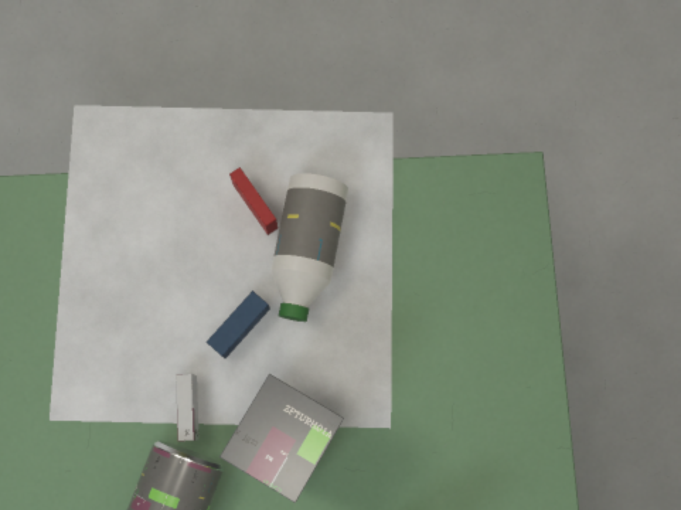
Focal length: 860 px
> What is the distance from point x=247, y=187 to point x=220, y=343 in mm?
163 millimetres
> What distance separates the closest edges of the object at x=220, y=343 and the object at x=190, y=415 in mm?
32 millimetres
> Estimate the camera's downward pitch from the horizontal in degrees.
78°
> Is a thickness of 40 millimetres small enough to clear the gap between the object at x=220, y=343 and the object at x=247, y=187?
Yep
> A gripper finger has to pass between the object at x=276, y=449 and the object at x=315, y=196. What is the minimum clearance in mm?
67 millimetres
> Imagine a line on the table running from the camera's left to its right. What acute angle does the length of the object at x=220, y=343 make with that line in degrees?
49°
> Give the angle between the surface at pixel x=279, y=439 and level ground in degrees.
0°
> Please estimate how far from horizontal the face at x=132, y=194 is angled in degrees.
0°
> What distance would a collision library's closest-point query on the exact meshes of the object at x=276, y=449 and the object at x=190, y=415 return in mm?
41 millimetres
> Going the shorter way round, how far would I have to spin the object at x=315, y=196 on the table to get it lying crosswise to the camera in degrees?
79°
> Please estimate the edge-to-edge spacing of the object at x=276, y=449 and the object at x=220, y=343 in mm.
58 millimetres
